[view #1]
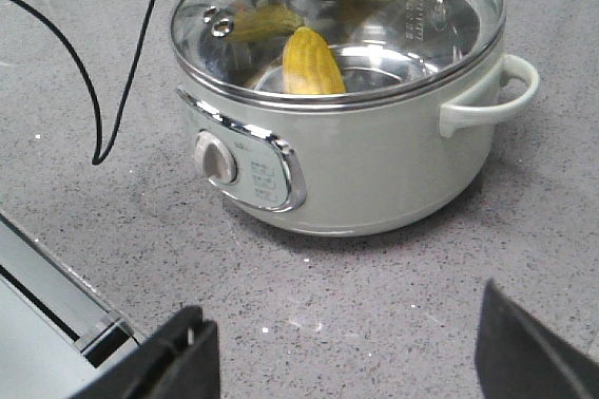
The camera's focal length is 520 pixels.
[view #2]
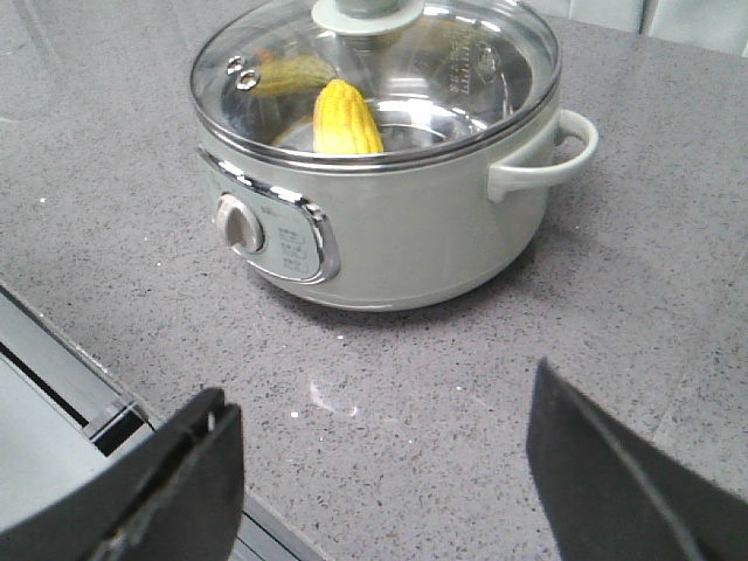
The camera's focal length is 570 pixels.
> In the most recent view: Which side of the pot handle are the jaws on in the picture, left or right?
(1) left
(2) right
(1)
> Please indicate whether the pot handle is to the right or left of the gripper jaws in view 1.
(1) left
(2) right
(2)
